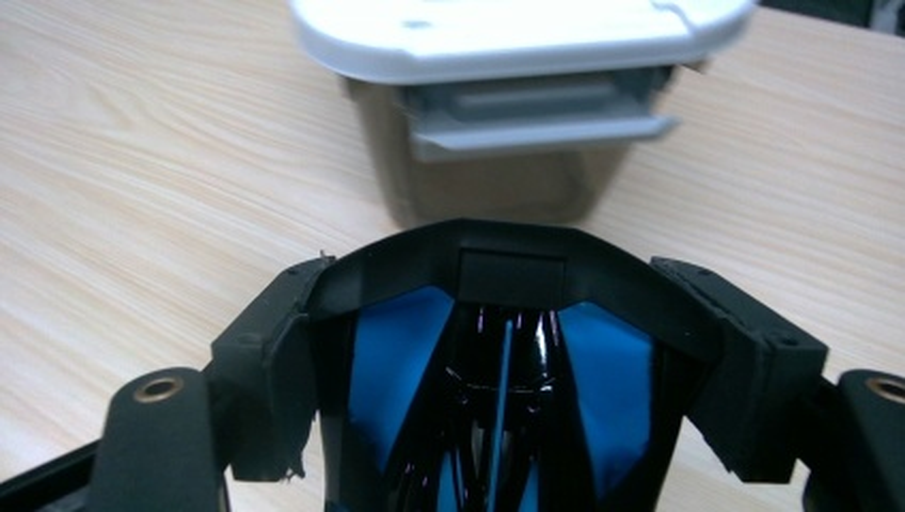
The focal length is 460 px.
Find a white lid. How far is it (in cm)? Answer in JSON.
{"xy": [387, 41], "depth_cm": 14.1}
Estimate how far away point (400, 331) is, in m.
0.073
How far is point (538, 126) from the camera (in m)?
0.161
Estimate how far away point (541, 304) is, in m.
0.072
